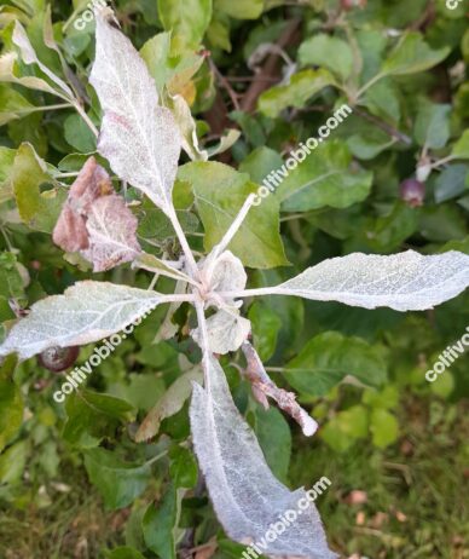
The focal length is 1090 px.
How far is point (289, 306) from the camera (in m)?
0.503
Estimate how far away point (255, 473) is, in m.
0.335
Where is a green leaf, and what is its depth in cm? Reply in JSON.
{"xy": [227, 205], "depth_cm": 38.8}
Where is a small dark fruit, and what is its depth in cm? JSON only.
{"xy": [58, 358], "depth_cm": 41.3}
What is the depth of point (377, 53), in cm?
53.0
